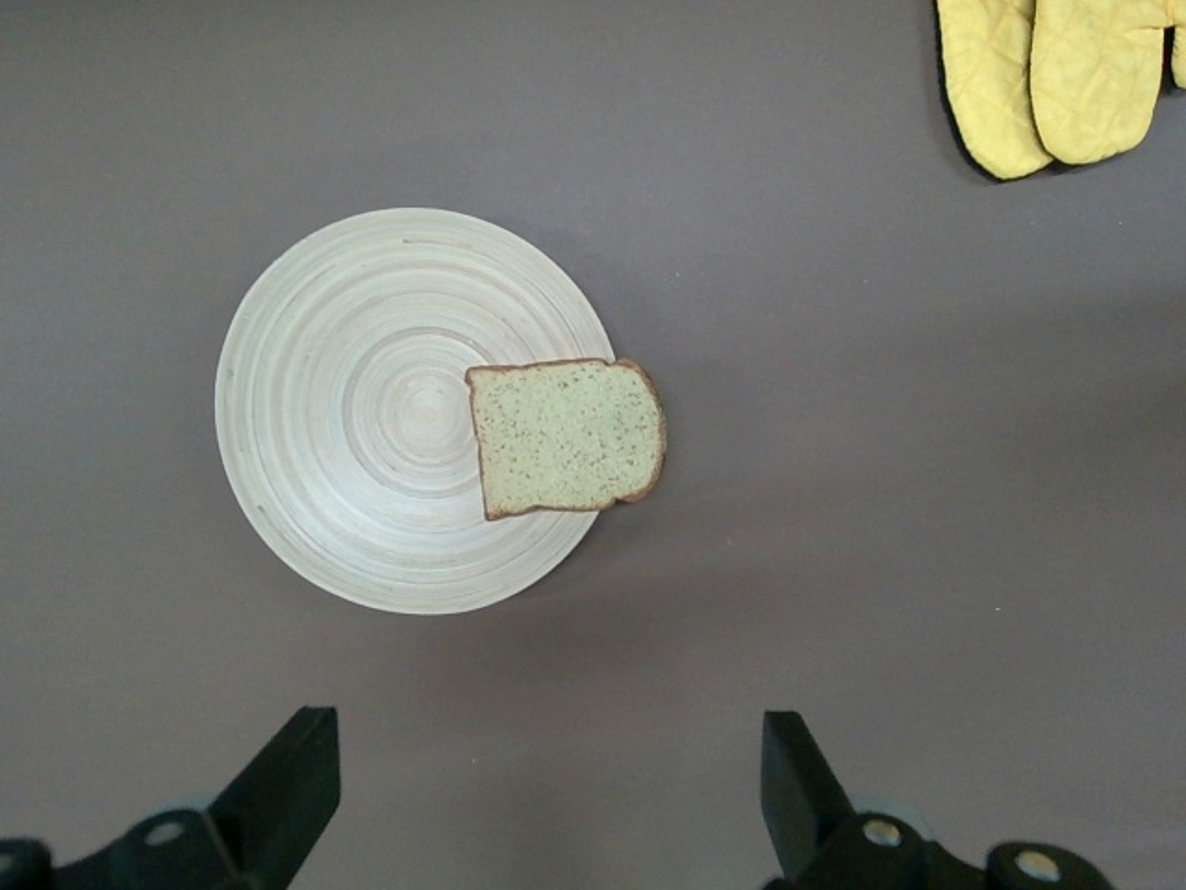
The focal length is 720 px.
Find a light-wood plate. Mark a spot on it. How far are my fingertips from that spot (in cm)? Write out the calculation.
Where the fingertips would meet: at (553, 724), depth ~ 16.4 cm
Light-wood plate: at (353, 427), depth ~ 55.5 cm
Ahead = object depth - fingertip depth = 55.5 - 16.4 = 39.1 cm
Right of the fingertips ~ -18.0 cm
Down from the fingertips ~ -8.2 cm
Distance = sqrt(ahead**2 + right**2 + down**2) = sqrt(39.1**2 + (-18.0)**2 + (-8.2)**2) = 43.8 cm
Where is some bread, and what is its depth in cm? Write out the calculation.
Pixel: (566, 434)
Edge pixels: (477, 444), (665, 427)
Span in pixels = sqrt((665 - 477)**2 + (444 - 427)**2) = 189 px
Actual span ~ 14.2 cm
Distance = focal length * actual span / span in pixels = 720 * 14.2 / 189 = 54.1 cm
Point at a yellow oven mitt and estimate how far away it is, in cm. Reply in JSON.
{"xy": [1049, 76], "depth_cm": 51.2}
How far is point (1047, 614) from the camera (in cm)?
60.0
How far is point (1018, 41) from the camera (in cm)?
51.8
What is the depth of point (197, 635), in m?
0.584
